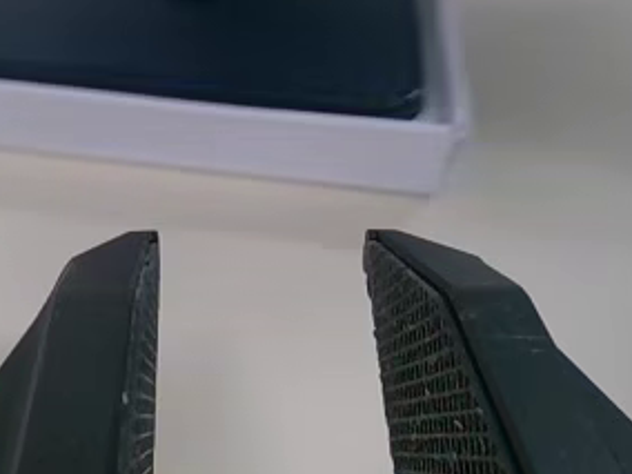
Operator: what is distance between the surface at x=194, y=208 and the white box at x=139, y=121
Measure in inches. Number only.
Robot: 0.9
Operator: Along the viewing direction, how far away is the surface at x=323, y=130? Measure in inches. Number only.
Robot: 7.2
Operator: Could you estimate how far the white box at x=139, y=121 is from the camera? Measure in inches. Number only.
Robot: 7.1
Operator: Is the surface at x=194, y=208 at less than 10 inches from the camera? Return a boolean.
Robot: True
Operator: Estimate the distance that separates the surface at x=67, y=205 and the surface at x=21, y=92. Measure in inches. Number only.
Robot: 1.0
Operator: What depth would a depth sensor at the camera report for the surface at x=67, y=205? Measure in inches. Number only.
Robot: 7.1
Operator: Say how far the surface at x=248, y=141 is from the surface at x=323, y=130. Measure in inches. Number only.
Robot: 0.6
